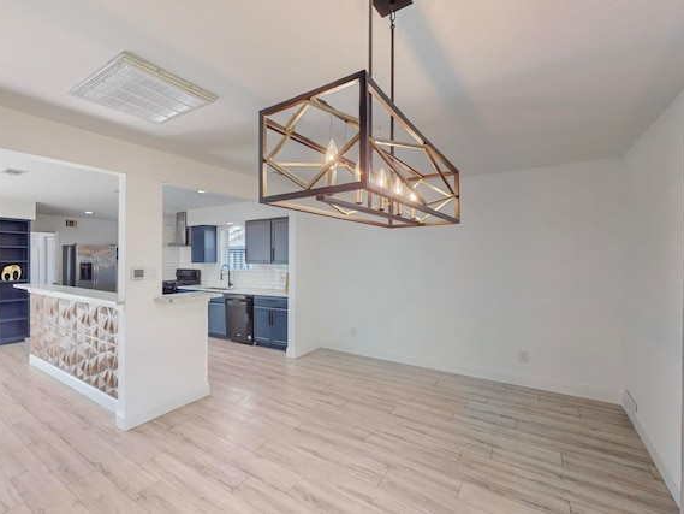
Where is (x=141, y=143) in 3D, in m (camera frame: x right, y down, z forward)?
(-1.76, -0.99, 2.74)

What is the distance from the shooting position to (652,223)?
242cm

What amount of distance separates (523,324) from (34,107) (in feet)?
15.6

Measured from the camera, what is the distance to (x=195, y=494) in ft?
6.45

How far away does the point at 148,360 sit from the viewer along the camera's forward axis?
9.31 feet

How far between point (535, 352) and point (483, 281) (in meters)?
0.94

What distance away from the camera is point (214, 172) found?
3.44 meters

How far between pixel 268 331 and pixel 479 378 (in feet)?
10.3

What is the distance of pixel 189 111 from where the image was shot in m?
2.10

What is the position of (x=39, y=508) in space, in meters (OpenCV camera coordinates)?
(-1.80, 1.49, 1.84)

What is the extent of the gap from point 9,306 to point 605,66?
8.42 m

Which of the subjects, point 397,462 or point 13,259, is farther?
point 13,259

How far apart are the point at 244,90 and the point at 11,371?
16.1 feet

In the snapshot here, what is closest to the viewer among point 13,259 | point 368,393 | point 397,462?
point 397,462

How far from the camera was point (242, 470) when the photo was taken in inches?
86.1

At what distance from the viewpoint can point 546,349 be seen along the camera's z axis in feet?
11.6

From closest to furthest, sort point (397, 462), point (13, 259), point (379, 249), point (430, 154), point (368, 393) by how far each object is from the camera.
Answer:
point (430, 154), point (397, 462), point (368, 393), point (379, 249), point (13, 259)

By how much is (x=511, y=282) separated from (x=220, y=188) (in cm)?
351

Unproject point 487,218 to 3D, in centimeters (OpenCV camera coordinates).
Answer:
(177, -47, 386)

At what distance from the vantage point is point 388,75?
1764mm

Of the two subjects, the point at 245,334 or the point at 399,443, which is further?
the point at 245,334

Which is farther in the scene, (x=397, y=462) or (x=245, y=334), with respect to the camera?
(x=245, y=334)

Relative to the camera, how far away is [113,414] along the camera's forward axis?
2.92 metres
